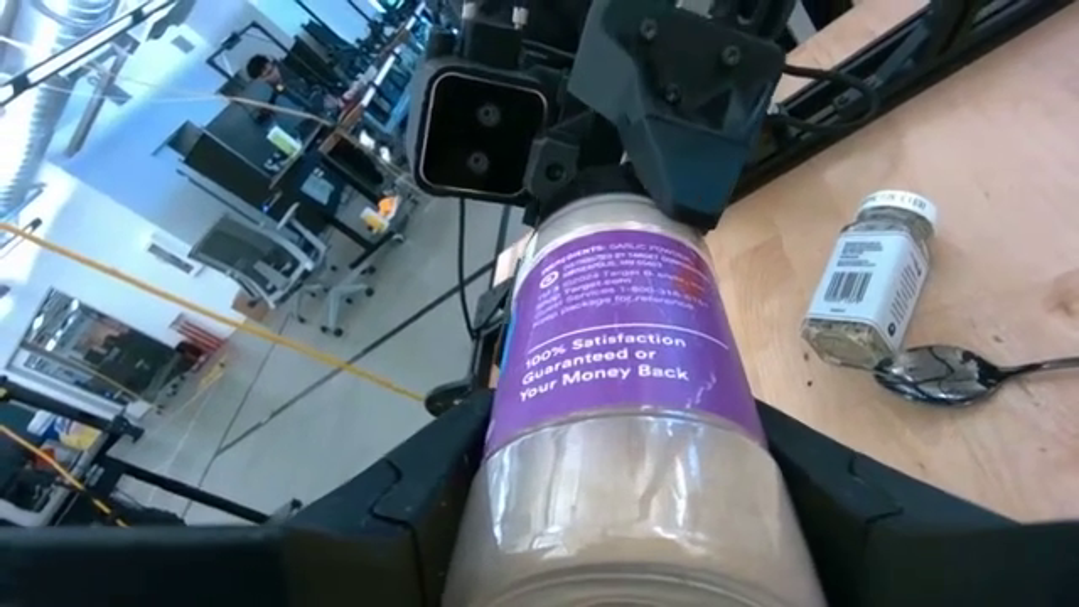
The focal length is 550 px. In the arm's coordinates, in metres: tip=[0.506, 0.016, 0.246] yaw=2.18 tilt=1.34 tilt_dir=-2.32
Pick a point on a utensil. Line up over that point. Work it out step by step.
Utensil: at (941, 376)
Where the gripper would land: (594, 404)
Gap right in the image: about 0.067 m
Gap up in the image: about 0.130 m
Image right, in the arm's axes = (cos(yaw), sin(yaw)) = (cos(2.18), sin(2.18)) = (-0.572, 0.820)
Image up, in the arm's axes = (-sin(yaw), cos(yaw)) = (-0.820, -0.572)
Move = gap right * image right + gap up * image up = 0.067 * (-0.572, 0.820) + 0.130 * (-0.820, -0.572) = (-0.145, -0.019) m
New position = tip + move = (0.506, 0.016) + (-0.145, -0.019) = (0.361, -0.003) m
Distance to move = sqrt((-0.145)^2 + (-0.019)^2) = 0.146 m
Lined up to begin with (within 0.02 m)? 0.146 >= 0.02, so no
